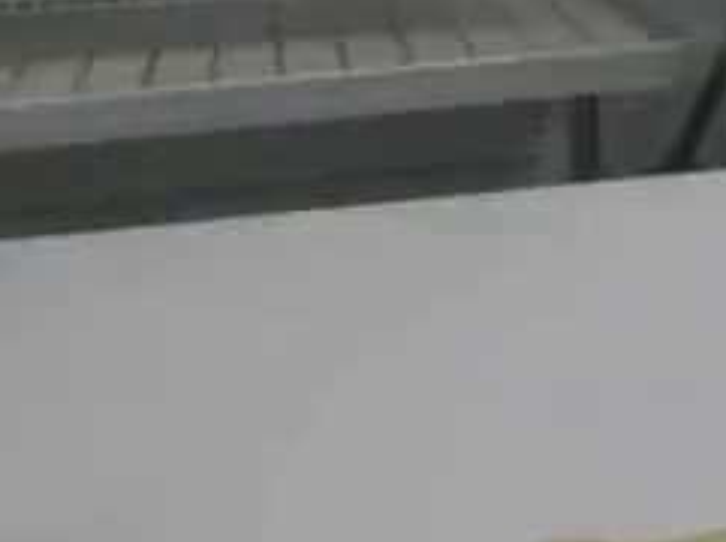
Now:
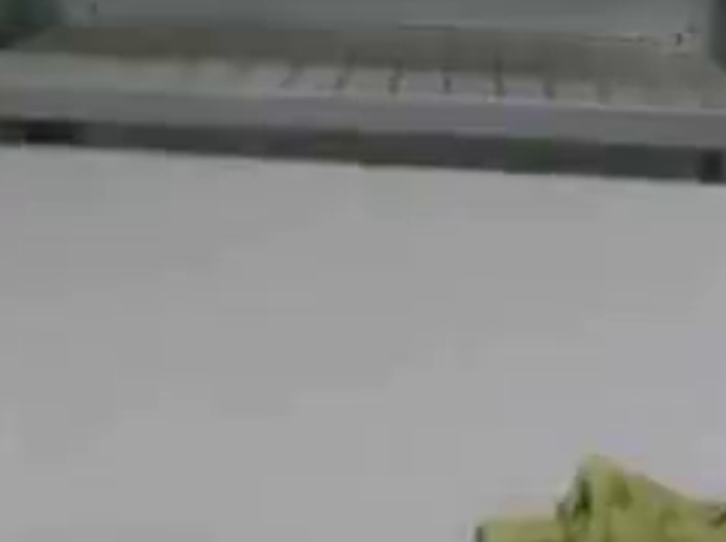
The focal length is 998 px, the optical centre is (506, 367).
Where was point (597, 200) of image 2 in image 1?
[541, 229]
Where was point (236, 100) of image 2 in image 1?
[13, 117]
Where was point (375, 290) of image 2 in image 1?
[265, 475]
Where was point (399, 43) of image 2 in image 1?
[207, 11]
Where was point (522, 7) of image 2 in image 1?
out of view
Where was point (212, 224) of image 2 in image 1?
out of view
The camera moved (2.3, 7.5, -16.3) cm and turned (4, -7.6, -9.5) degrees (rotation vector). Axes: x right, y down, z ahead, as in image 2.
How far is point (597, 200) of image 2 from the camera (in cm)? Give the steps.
In image 1: (541, 229)
Lens distortion: small
With the camera's turn undone = (541, 229) rotated by (-4, 7.6, 9.5) degrees = (691, 316)
Parallax in y = 316 − 200 = 116 px
Pixels from centre = 316 − 367 = -51 px
Depth = (focal length × move down − pixels from centre × move ahead) ÷ parallax = (998 × 7.5 − (-51) × (-16.3)) ÷ 116 = (7485 − 831.3) ÷ 116 = 6653.7 ÷ 116 = 57.4 cm
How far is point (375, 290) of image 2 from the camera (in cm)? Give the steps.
In image 1: (265, 475)
Lens distortion: small
With the camera's turn undone = (265, 475) rotated by (-4, 7.6, 9.5) degrees = (380, 512)
Parallax in y = 512 − 290 = 222 px
Pixels from centre = 512 − 367 = 145 px
Depth = (focal length × move down − pixels from centre × move ahead) ÷ parallax = (998 × 7.5 − 145 × (-16.3)) ÷ 222 = (7485 − (-2363.5)) ÷ 222 = 9848.5 ÷ 222 = 44.4 cm
